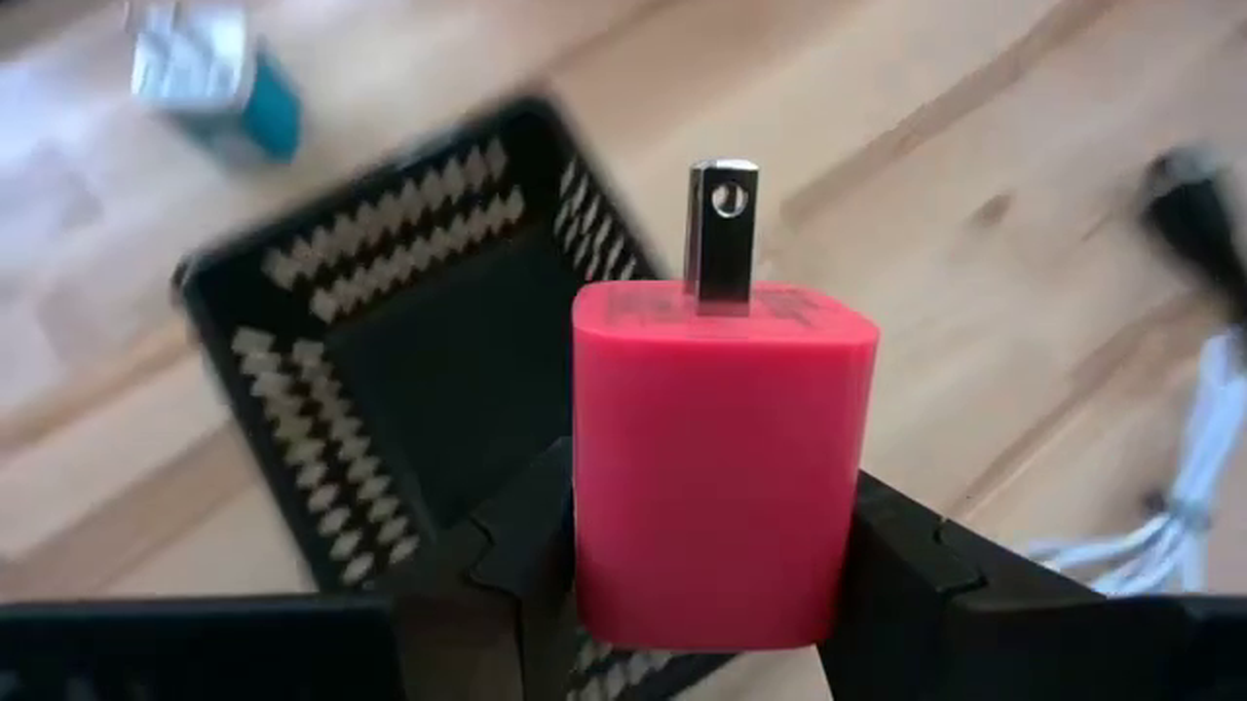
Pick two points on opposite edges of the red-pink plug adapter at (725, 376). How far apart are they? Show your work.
Physical size: about 6.0 cm
Endpoints: (723, 166), (729, 651)
Apparent size = sqrt((729 - 723)^2 + (651 - 166)^2) = 485 px
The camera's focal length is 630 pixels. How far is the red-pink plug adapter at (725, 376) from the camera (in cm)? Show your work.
Depth = focal length * physical size / apparent size = 630 * 6.0 / 485 = 7.8 cm
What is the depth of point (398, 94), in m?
0.289
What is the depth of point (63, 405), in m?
0.245
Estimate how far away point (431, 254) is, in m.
0.252
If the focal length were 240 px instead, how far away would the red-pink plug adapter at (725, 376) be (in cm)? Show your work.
Depth = focal length * physical size / apparent size = 240 * 6.0 / 485 = 3.0 cm
